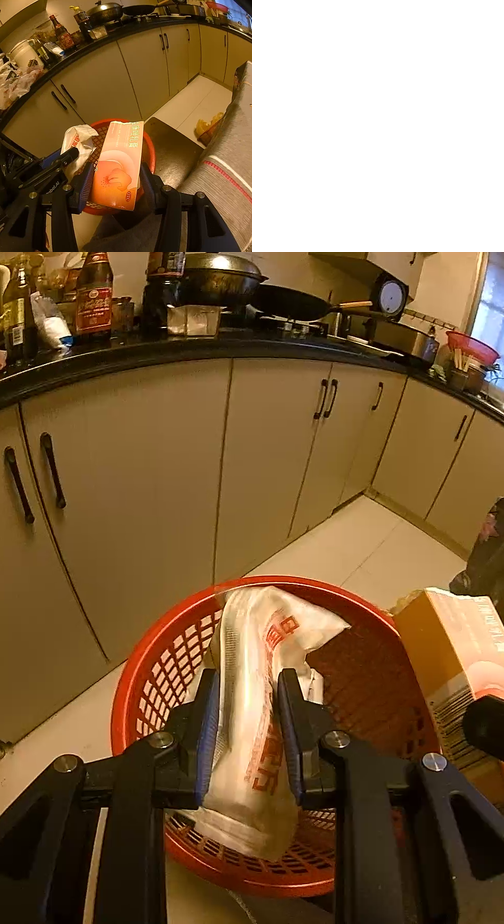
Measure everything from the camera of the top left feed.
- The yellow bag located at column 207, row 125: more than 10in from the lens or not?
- yes
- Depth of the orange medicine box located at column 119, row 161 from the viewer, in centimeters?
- Looks like 11.7cm.
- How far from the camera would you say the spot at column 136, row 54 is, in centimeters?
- The spot at column 136, row 54 sits about 63.5cm away.
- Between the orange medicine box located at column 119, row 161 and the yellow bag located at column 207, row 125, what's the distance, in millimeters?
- About 882mm apart.
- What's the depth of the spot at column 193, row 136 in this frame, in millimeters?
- 879mm.
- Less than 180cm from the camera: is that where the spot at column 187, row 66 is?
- yes
